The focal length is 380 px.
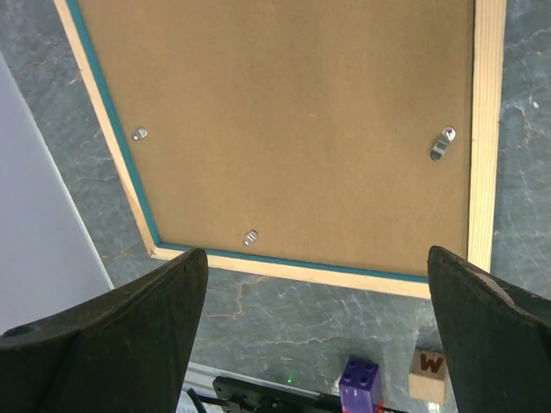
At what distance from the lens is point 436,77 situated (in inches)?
8.91

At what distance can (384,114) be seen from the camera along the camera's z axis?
0.833ft

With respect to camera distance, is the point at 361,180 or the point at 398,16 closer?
the point at 398,16

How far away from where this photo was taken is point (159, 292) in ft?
0.35

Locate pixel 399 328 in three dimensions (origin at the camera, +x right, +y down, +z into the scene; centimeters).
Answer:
(11.2, 10.9, 32.9)

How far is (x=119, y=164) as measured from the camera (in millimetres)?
401

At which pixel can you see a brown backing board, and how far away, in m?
(294,128), 0.294 m

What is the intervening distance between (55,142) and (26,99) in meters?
0.05

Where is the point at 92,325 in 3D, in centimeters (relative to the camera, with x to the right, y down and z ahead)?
(-3.7, 2.4, 8.1)

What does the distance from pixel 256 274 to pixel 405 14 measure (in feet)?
0.88

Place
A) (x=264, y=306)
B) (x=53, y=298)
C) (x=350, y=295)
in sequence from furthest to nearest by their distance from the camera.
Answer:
1. (x=53, y=298)
2. (x=264, y=306)
3. (x=350, y=295)

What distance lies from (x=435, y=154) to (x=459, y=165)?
0.058 feet

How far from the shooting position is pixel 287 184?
0.32 m

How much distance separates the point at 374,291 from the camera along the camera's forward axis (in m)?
0.33

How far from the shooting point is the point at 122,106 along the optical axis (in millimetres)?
374

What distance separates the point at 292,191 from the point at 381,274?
4.02 inches

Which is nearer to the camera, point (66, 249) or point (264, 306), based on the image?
point (264, 306)

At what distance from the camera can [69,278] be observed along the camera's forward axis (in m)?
0.57
